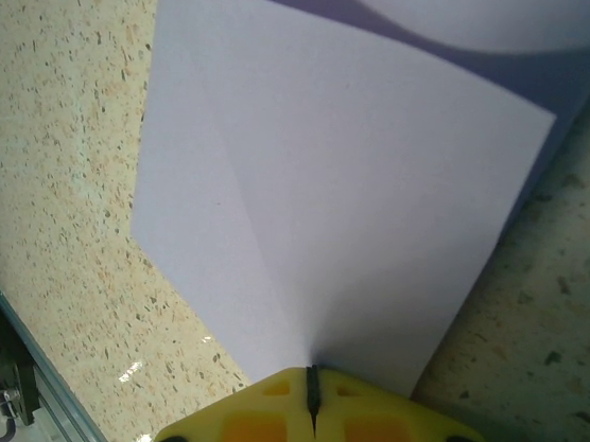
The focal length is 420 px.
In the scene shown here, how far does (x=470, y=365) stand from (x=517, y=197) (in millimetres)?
30

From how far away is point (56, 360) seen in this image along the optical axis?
254 millimetres

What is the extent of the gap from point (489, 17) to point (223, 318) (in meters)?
0.092

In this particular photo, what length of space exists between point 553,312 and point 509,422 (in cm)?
2.1

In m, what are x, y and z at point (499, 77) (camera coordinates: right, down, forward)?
(0.027, -0.019, 0.054)

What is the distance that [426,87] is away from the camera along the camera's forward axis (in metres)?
0.061

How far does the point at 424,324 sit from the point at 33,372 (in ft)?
1.102

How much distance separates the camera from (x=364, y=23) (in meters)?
0.067

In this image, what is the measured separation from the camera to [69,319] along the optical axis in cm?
21.7

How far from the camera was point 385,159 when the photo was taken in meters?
0.068

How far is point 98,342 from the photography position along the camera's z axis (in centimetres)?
19.3

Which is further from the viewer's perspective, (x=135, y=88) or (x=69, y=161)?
(x=69, y=161)

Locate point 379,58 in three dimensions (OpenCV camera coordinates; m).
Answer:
(0.013, -0.026, 0.066)

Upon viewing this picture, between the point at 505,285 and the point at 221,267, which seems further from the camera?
the point at 221,267

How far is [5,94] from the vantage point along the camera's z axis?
0.211 m

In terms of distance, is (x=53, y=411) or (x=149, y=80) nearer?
(x=149, y=80)

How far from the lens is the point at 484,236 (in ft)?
0.194

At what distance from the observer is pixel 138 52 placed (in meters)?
0.118

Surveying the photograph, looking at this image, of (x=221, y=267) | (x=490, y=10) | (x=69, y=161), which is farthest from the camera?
(x=69, y=161)

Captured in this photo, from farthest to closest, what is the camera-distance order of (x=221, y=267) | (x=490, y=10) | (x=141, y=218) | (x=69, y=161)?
(x=69, y=161), (x=141, y=218), (x=221, y=267), (x=490, y=10)

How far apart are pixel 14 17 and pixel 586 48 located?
0.692ft

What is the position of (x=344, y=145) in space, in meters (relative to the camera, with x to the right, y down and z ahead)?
(0.009, -0.013, 0.073)
